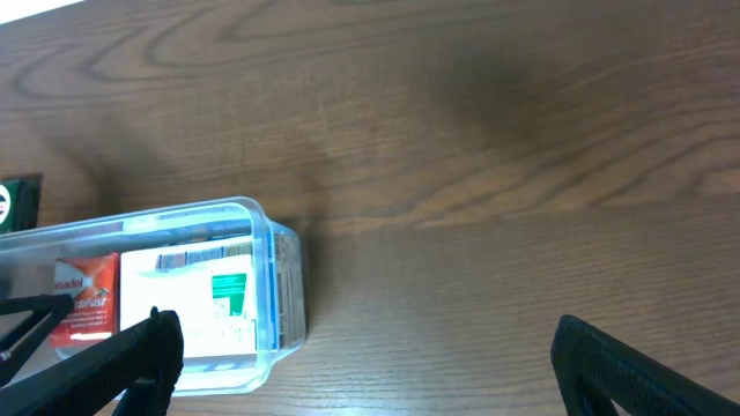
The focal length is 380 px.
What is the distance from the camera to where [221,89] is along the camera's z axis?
0.410 metres

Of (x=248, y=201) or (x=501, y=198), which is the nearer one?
(x=248, y=201)

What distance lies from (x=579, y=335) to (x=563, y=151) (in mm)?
274

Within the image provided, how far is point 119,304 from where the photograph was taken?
0.329 m

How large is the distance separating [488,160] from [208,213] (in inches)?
9.33

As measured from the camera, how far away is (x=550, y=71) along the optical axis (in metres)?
0.333

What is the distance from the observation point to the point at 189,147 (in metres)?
0.406

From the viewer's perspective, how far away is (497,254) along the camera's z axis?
31.4cm

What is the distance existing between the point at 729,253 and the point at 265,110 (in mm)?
416

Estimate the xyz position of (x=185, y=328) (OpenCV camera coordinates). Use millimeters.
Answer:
(-149, 100, 306)

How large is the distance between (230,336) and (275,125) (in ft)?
0.683

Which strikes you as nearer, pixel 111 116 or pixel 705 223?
pixel 705 223

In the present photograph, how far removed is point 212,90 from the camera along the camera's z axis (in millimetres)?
413

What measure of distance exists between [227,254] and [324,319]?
103mm

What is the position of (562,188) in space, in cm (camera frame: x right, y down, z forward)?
(16.4, -1.5, 31.3)

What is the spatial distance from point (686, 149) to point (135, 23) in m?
0.590

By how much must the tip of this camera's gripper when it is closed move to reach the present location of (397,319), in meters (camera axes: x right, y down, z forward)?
(0.026, 0.063, 0.228)

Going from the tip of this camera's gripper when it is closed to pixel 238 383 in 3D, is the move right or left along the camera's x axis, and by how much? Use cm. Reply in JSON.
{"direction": "left", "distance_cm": 9.5}

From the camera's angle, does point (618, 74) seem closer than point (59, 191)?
Yes

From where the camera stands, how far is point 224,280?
0.998 feet

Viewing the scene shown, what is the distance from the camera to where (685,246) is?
0.284m

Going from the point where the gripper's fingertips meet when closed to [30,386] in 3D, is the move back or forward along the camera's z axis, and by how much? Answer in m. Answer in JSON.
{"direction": "back", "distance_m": 0.031}

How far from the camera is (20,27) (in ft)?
1.643

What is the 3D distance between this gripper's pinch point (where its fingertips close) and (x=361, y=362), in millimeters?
249

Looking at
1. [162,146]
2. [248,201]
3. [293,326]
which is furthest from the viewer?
[162,146]

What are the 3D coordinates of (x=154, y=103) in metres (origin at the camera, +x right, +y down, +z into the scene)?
(-0.244, -0.118, 0.428)

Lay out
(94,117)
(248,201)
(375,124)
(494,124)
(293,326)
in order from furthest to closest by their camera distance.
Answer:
(94,117), (375,124), (494,124), (293,326), (248,201)
